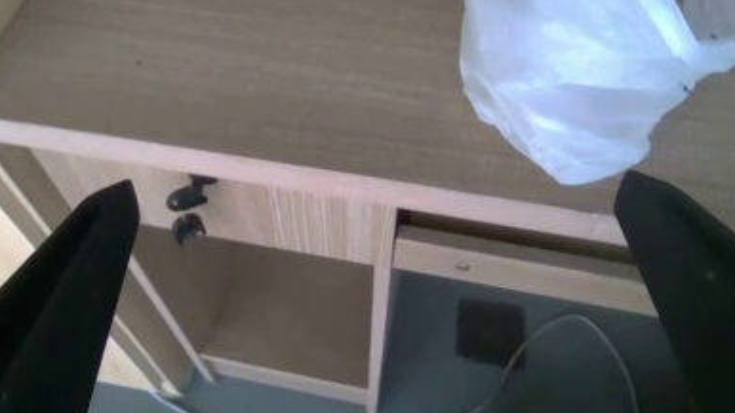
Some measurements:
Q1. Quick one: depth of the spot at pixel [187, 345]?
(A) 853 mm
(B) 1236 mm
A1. (A)

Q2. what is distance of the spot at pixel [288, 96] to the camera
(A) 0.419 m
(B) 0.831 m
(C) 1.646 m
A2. (A)

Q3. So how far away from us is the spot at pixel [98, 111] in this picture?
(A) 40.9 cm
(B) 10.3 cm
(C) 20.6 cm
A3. (A)

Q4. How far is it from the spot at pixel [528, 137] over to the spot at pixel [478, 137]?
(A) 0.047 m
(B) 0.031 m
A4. (A)

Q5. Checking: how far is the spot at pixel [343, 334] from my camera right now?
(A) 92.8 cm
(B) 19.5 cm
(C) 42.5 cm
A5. (A)

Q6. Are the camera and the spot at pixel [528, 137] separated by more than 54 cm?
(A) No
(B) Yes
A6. (A)

